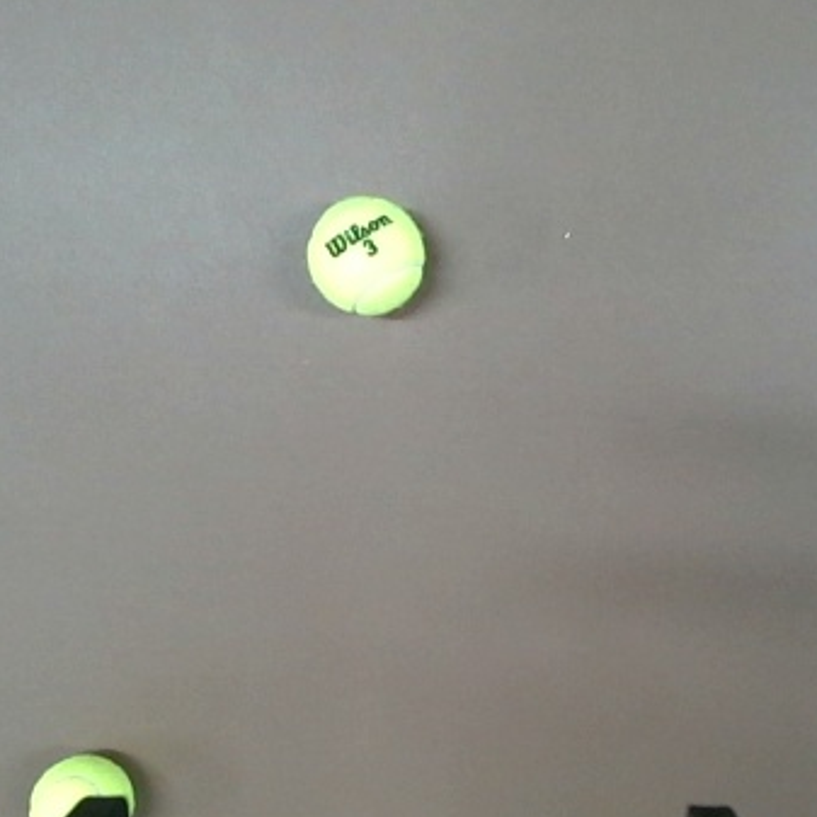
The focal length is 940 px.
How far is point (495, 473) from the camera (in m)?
0.622
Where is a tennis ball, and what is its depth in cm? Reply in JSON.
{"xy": [367, 238], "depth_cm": 53.7}
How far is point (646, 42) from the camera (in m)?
0.563
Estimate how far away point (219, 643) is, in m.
0.654
